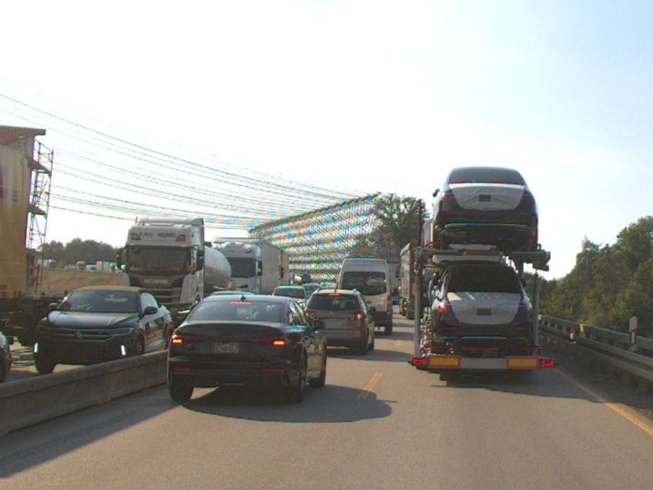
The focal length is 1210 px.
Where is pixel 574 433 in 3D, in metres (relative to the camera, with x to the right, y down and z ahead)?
(2.83, 2.06, 13.62)

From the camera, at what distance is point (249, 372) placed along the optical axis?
634 inches

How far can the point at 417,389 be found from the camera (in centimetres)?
1960

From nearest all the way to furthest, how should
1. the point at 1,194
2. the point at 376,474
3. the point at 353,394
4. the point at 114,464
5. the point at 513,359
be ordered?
the point at 376,474
the point at 114,464
the point at 353,394
the point at 513,359
the point at 1,194

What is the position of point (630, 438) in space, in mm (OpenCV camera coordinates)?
(3330, 2030, 12949)

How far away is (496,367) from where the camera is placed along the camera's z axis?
2069 centimetres

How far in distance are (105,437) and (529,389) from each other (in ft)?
28.6

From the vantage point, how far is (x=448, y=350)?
70.0ft

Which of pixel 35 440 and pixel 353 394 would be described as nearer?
pixel 35 440

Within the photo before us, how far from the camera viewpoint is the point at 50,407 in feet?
48.3

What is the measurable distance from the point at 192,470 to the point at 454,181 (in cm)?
1157

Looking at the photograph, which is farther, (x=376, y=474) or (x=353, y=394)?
(x=353, y=394)

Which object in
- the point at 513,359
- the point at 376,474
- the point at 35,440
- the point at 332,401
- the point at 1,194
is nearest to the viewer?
the point at 376,474

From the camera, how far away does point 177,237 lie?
4333cm

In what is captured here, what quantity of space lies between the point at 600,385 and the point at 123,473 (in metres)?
12.5

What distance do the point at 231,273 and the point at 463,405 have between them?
127 ft

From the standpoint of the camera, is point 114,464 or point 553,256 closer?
point 114,464

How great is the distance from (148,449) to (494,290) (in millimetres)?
10120

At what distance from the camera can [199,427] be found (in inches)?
550

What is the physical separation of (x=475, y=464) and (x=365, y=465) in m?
1.01

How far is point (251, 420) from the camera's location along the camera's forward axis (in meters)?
14.8

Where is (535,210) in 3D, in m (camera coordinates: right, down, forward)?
(3.58, -0.57, 20.64)

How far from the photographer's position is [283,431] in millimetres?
13747
